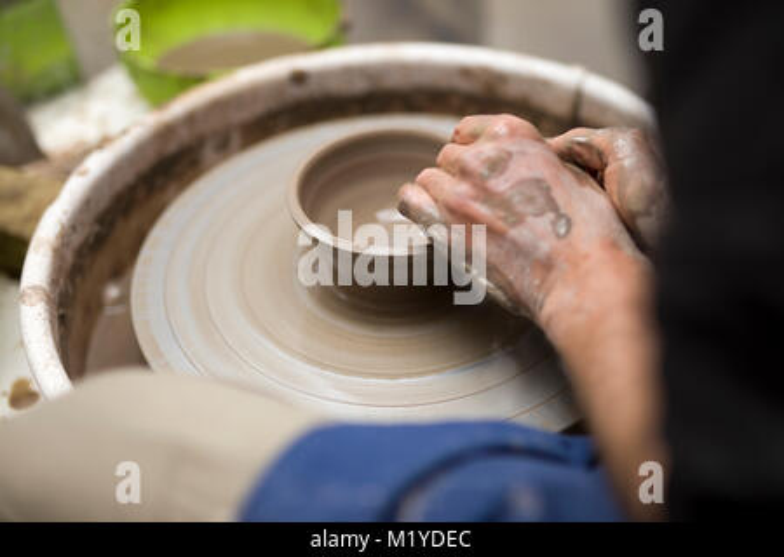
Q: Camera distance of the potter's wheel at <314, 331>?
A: 75.6 cm.
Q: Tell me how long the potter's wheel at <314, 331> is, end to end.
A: Maybe 30.0 cm.
